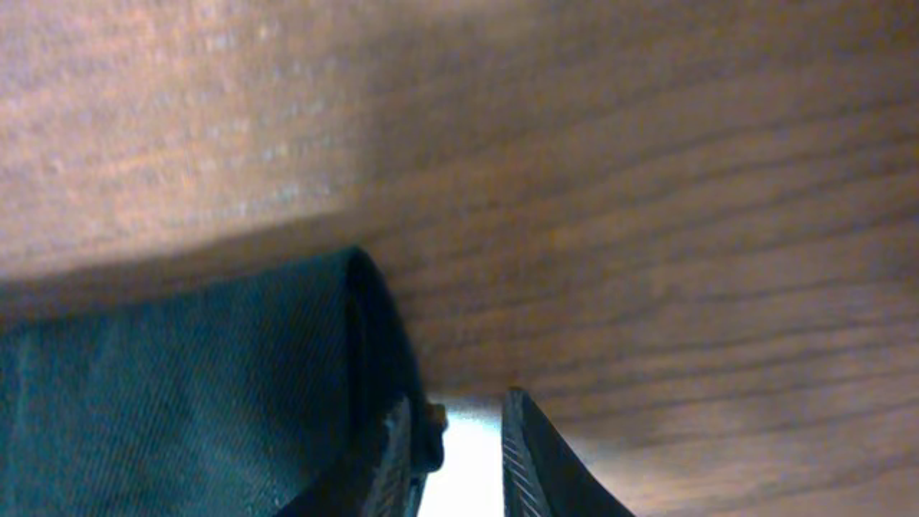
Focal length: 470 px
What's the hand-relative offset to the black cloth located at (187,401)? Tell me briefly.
Estimate: 2.0in to the left, 0.3in up and 0.1in back.
